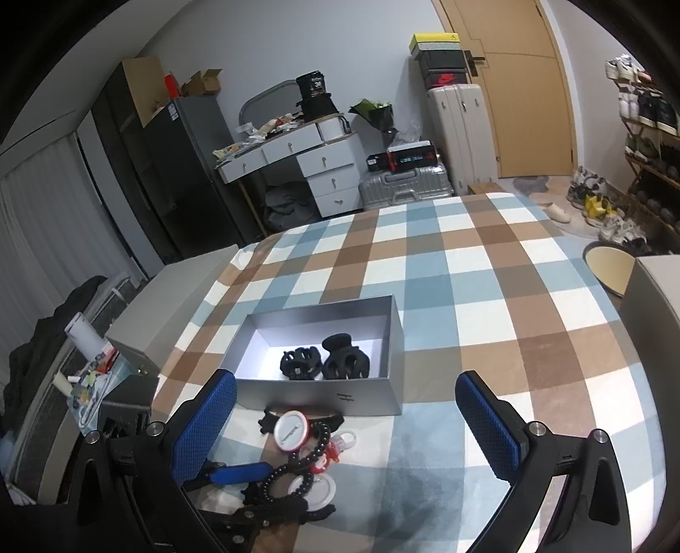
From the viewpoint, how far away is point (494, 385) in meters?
0.204

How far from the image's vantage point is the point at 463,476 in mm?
154

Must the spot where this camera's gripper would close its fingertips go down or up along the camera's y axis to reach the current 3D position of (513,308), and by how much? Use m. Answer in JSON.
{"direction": "up", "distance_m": 0.022}

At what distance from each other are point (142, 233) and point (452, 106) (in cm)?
304.0

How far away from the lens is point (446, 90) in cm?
97.5

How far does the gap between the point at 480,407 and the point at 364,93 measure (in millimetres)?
2010

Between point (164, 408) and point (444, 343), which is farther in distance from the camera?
point (164, 408)

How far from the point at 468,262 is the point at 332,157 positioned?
1.346 meters

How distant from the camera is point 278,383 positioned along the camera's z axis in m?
0.211

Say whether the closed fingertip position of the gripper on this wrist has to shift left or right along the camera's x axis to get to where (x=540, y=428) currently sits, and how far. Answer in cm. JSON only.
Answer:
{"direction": "right", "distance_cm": 6.1}

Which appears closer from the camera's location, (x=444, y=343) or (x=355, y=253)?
(x=444, y=343)

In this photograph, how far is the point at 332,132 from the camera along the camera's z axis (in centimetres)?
134.1

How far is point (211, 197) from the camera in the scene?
169.3cm

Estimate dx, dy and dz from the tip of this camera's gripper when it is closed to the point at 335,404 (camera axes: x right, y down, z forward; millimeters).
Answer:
(-12, 59, 89)

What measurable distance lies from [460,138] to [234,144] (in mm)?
1558

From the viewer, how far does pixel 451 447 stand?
6.96 inches

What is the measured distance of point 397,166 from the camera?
3.856 ft

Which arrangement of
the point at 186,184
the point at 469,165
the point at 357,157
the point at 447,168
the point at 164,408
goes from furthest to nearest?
the point at 186,184 > the point at 357,157 > the point at 447,168 > the point at 469,165 > the point at 164,408

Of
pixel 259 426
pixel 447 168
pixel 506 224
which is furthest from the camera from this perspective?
pixel 447 168

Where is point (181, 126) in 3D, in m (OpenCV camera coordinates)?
(-1.197, -1.222, 1.305)

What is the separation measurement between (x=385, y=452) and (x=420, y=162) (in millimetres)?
1270

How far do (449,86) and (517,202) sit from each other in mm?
1066

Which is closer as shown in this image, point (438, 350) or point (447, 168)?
point (438, 350)

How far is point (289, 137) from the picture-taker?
1.346 m

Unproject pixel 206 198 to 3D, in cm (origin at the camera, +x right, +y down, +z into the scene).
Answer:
(-108.9, -75.2, 170.5)

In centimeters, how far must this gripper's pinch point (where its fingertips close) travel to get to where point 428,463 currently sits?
12.6

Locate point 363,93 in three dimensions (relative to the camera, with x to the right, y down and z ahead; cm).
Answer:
(10.8, -143.2, 144.9)
